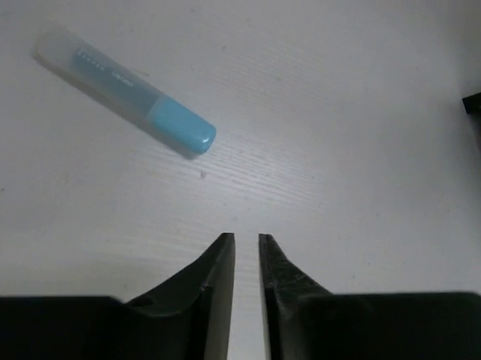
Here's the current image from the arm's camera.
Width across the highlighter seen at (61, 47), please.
2.3 centimeters

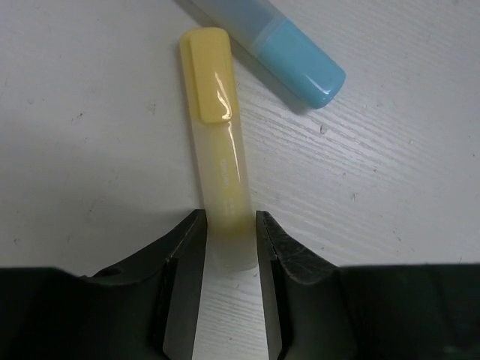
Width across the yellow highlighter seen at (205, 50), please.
2.4 centimeters

